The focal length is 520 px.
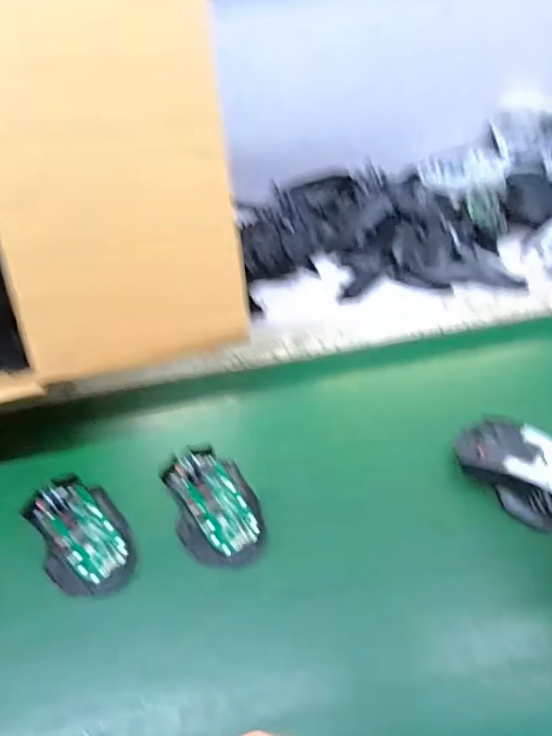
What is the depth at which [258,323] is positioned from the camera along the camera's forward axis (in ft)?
1.940

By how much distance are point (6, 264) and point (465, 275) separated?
1.656 ft

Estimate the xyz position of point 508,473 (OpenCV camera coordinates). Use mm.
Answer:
(195, 92, 447)

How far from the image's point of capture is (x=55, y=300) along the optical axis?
392mm

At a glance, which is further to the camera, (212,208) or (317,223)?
(317,223)

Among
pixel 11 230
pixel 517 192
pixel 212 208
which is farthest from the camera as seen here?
pixel 517 192

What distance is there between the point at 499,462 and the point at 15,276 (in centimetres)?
41.7

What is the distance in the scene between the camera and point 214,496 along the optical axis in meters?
0.448

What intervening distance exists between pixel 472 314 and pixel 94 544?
1.556ft

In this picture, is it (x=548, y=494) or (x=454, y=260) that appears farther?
(x=454, y=260)

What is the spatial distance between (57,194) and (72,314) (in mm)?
86

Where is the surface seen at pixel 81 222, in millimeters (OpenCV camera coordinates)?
(-148, -107, 392)

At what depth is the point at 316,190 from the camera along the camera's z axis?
0.757 metres

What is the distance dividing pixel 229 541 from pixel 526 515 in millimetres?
255

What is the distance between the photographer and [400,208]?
2.296 ft

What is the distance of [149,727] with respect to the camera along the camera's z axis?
0.337 meters

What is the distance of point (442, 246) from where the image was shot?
2.190ft

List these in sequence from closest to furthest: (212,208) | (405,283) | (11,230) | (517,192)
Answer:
(11,230), (212,208), (405,283), (517,192)

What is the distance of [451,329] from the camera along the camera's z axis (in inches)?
23.76

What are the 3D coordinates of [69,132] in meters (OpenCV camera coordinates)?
(-0.147, -0.163, 0.374)

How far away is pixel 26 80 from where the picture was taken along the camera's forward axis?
0.351 m

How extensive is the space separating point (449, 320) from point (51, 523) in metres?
0.469
